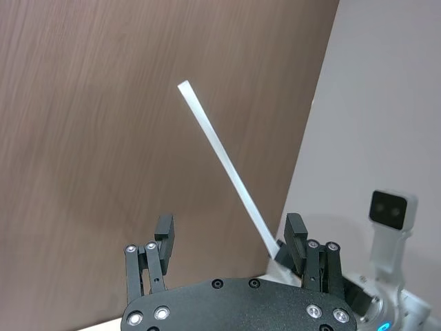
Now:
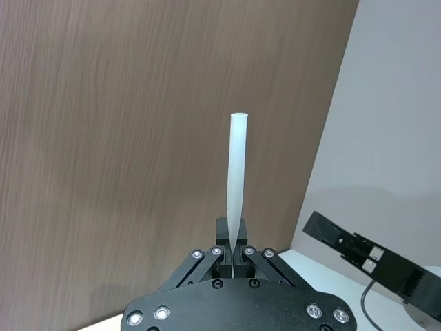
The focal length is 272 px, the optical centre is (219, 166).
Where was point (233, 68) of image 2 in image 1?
[211, 110]
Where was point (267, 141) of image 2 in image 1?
[242, 171]
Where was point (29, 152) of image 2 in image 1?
[40, 175]
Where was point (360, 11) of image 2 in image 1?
[325, 62]
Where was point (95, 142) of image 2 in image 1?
[92, 169]
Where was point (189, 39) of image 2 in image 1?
[174, 88]
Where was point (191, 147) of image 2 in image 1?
[173, 175]
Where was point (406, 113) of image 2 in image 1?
[364, 149]
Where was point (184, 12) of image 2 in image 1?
[170, 68]
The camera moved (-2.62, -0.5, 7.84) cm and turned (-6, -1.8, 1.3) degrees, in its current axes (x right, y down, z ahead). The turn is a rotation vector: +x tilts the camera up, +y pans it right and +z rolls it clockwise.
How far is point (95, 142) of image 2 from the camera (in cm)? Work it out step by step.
In image 1: (92, 169)
Lens distortion: small
With the camera's turn undone = (92, 169) rotated by (6, 1.8, -1.3) degrees = (102, 143)
Shift in x = 102 - 95 = 7 px, too small to triangulate
Depth ≈ 32.2 cm
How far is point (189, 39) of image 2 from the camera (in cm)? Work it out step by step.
In image 1: (174, 88)
Lens distortion: small
With the camera's turn undone = (174, 88) rotated by (6, 1.8, -1.3) degrees = (179, 58)
Shift in y = 58 - 39 = 19 px
Pixels from centre = 58 - 166 = -108 px
Depth = (focal length · move down - pixels from centre · move ahead) / shift = (272 · (-0.5) - (-108) · 7.84) / 19 = (-136 - (-846.72)) / 19 = 710.72 / 19 = 37.4 cm
